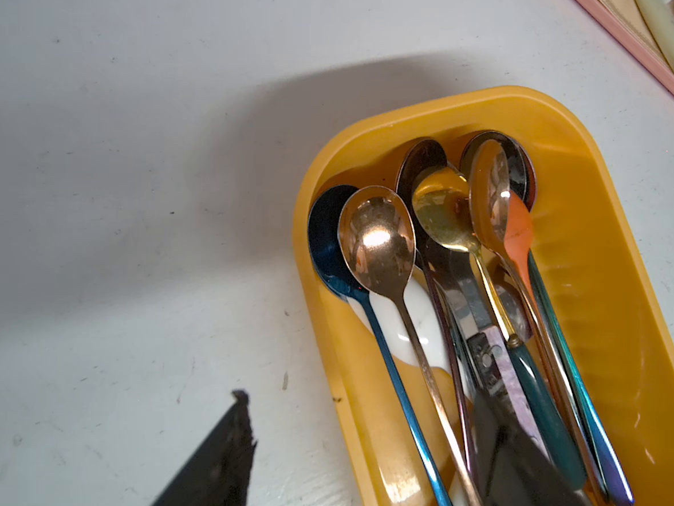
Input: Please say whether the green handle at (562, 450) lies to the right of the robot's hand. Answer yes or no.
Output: yes
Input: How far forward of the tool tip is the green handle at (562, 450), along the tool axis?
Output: 6.5 centimetres
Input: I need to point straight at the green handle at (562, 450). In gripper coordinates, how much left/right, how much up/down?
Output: 10.7 centimetres to the right / 11.8 centimetres down
